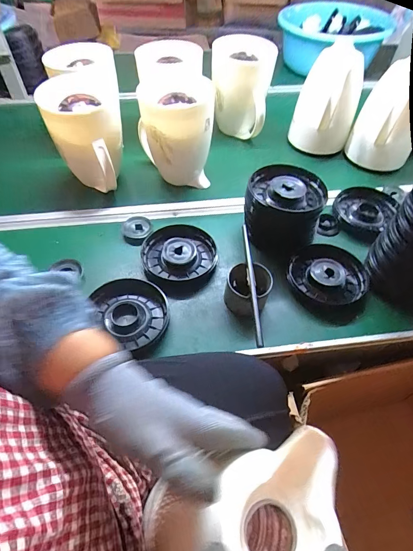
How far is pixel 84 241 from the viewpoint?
2.093 ft

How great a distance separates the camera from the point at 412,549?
2.162 ft

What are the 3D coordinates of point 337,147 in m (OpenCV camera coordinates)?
(0.328, -0.318, 0.833)

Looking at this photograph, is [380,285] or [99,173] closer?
[380,285]

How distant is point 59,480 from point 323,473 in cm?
19.2

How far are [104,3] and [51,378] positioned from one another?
61.88 inches

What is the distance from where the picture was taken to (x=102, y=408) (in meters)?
0.214

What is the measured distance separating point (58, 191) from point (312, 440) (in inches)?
30.01

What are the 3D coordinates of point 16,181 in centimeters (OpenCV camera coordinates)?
(-44.7, -21.9, 76.9)

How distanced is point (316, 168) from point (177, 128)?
39.8cm

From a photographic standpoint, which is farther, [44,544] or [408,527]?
[408,527]

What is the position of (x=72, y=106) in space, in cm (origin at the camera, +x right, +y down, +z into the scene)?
(-23.9, -30.1, 59.3)

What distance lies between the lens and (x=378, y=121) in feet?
2.398

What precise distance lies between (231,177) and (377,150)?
0.333 metres

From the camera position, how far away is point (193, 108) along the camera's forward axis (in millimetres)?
591

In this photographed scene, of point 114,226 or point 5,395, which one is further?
point 114,226

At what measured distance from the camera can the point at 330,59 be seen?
0.720m

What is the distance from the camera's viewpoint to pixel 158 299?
0.555 metres

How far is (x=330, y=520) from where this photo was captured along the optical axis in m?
0.226

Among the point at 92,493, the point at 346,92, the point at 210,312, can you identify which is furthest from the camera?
the point at 346,92

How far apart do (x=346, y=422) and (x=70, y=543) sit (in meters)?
0.777

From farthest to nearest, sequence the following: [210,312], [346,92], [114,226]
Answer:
[346,92], [114,226], [210,312]

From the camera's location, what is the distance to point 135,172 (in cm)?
77.4
